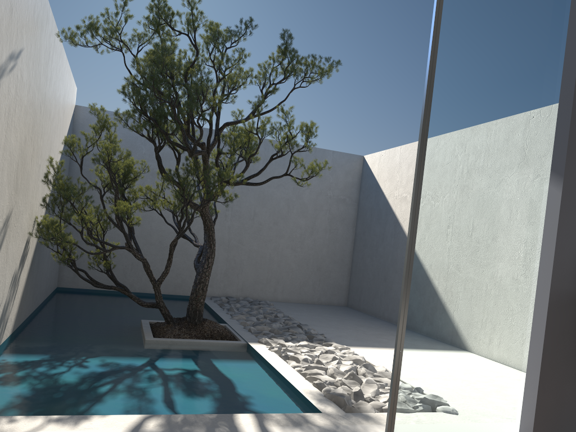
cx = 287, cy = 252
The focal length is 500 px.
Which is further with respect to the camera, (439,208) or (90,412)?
(90,412)

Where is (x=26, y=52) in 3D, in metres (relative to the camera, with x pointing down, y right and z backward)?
(-1.53, -2.01, -3.81)

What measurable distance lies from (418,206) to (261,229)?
5927 millimetres

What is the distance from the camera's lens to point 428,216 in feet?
8.91

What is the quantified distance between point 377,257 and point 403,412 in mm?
5575

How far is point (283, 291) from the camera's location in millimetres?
8676

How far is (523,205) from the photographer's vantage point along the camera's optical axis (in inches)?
115

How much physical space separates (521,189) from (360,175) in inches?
244

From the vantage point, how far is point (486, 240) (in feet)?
9.33

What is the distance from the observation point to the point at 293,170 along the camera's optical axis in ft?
28.3

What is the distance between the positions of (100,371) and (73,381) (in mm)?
293

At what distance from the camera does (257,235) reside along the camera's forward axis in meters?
8.47

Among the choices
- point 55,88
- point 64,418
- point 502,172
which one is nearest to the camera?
point 64,418

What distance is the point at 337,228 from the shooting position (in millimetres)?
8937

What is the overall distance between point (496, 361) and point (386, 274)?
4963 mm

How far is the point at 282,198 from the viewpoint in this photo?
28.1 ft

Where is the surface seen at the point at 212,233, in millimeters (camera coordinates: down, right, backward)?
(-197, -811, -5333)

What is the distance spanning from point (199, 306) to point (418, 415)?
2.97 metres

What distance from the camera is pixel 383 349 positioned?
5466mm

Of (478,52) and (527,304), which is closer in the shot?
(478,52)

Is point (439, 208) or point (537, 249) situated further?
point (537, 249)

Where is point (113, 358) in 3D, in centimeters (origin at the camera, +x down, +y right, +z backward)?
(88, -144, -411)

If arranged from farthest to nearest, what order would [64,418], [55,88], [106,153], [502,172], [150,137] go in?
1. [55,88]
2. [150,137]
3. [106,153]
4. [502,172]
5. [64,418]
